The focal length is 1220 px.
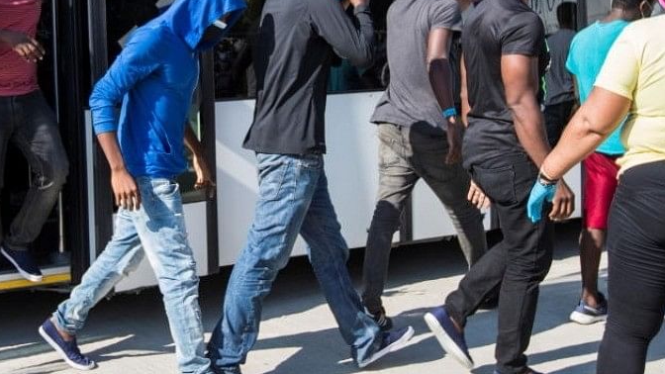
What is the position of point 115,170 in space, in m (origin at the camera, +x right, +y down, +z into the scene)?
(-0.85, -0.06, 4.71)

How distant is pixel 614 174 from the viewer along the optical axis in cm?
614

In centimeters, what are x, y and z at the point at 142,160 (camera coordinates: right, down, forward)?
(-76, -10, 481)

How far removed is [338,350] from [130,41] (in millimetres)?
1939

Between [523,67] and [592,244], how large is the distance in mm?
1763

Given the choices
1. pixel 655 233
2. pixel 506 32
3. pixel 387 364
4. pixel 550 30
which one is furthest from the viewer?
pixel 550 30

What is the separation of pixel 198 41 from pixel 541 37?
4.47 ft

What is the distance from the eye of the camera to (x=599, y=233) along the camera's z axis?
6.25m

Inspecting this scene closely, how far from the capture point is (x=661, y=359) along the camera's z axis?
575 cm

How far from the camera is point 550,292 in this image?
7.08 m

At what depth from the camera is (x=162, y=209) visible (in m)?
4.87

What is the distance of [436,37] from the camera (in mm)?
5825

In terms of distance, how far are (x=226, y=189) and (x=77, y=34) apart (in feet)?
3.79

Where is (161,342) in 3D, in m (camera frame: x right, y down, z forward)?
(-0.85, 0.78, 6.07)

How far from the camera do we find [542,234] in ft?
16.5

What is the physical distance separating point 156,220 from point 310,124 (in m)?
0.75

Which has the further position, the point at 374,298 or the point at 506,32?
the point at 374,298

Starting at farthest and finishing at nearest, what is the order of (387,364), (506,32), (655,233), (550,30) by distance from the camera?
(550,30), (387,364), (506,32), (655,233)

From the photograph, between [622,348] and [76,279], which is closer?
[622,348]

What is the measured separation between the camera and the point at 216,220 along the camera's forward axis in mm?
6364

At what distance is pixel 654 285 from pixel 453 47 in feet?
9.10

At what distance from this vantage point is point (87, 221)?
598 centimetres

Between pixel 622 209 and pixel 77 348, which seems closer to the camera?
pixel 622 209
